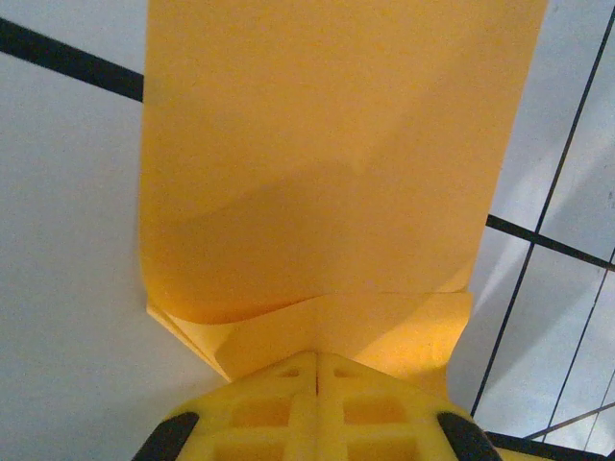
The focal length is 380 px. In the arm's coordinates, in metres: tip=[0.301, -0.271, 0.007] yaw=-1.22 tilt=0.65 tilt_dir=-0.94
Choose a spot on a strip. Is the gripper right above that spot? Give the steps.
Strip: pixel (24, 43)
Where the gripper would land: (310, 370)
Offset right in the image ≈ -0.046 m
Offset up in the image ≈ 0.070 m
Image right, in the arm's axes = (cos(yaw), sin(yaw)) = (cos(-1.22), sin(-1.22)) = (0.344, -0.939)
Image up, in the arm's axes = (-sin(yaw), cos(yaw)) = (0.939, 0.344)
Move = offset right × image right + offset up × image up = -0.046 × (0.344, -0.939) + 0.070 × (0.939, 0.344) = (0.050, 0.067) m
Goal = tip + move = (0.301, -0.271) + (0.050, 0.067) = (0.351, -0.204) m
Distance to move = √(0.050² + 0.067²) = 0.084 m
Lined up (within 0.02 m)? 0.084 ≥ 0.02, so no
